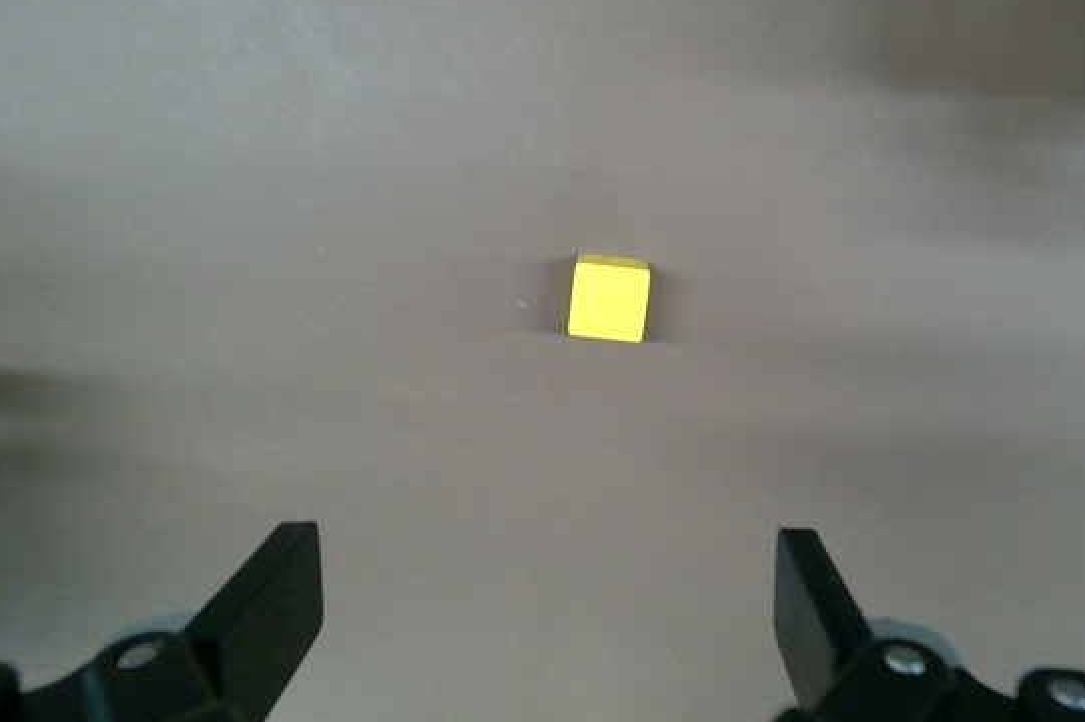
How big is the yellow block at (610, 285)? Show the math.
True size ≈ 5.3 cm
Opposite edges: (605, 337), (614, 257)
Size in pixels = √((614 − 605)² + (337 − 257)²) = 81 px
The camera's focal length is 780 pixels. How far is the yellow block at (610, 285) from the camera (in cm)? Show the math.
Depth = focal length × true size ÷ size in pixels = 780 × 5.3 ÷ 81 = 51.0 cm
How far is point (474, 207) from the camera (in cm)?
55.3
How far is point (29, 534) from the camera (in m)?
0.595
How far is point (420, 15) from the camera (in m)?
0.534
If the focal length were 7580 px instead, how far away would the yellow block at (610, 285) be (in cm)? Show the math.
Depth = focal length × true size ÷ size in pixels = 7580 × 5.3 ÷ 81 = 496.0 cm
